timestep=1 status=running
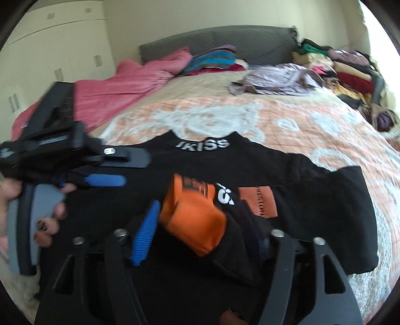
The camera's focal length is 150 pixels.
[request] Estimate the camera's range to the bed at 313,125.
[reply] About 30.3cm
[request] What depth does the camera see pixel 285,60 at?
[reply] About 129.9cm
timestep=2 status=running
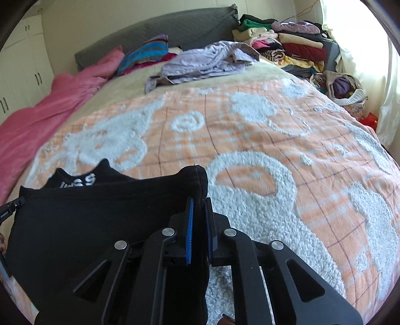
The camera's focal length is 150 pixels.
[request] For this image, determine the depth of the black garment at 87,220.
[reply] About 13.3cm
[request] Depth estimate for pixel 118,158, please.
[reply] About 23.4cm
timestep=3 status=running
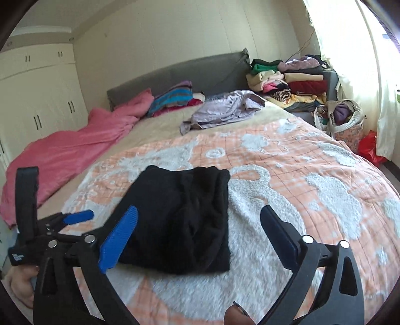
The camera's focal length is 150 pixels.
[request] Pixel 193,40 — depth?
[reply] About 171.8cm
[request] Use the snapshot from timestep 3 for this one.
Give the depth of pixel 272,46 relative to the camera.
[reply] About 162.2cm
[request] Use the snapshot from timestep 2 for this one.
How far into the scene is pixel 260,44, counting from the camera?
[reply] About 96.3cm
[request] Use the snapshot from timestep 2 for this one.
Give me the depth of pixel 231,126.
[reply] About 24.2cm
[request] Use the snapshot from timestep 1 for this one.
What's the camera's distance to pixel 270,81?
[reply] About 57.2cm
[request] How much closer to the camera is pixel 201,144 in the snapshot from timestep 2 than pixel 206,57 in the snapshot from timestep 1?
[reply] 112.8cm
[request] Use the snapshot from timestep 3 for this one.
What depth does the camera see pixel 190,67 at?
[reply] About 177.3cm
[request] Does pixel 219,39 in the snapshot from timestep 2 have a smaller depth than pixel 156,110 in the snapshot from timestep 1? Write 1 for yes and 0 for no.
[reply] 0
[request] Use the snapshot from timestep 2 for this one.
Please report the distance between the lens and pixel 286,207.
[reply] About 12.9cm
